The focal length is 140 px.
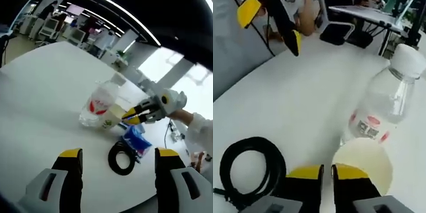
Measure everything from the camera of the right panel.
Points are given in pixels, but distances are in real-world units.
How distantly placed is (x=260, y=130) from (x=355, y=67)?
316 millimetres

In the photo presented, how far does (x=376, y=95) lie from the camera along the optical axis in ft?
0.41

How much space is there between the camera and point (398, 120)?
12.6cm

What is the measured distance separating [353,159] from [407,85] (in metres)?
0.09

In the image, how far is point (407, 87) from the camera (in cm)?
10.9

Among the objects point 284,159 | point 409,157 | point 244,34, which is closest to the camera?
point 284,159

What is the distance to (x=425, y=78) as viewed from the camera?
1536 millimetres

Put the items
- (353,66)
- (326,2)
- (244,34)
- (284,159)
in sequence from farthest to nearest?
(326,2) > (353,66) > (244,34) > (284,159)

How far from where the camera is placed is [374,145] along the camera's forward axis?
0.14m

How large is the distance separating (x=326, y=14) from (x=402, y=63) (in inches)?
57.95

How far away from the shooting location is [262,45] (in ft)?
1.22

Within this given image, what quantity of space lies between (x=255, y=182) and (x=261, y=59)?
340 mm

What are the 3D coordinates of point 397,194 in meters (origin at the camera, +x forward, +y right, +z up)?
(0.170, 0.126, -0.149)

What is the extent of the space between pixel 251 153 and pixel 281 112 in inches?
3.82

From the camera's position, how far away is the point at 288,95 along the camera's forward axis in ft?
0.93

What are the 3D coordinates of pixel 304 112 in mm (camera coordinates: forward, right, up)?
(262, -29, -11)

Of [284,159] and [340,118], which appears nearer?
[284,159]

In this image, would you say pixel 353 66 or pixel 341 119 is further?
pixel 353 66

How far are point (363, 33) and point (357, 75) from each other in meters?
1.29

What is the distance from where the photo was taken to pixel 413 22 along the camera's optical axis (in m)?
0.40

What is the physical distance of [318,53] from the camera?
1.385 ft

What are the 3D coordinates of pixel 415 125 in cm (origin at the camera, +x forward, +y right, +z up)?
(27.8, 23.1, -4.7)

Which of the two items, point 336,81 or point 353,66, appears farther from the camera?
point 353,66
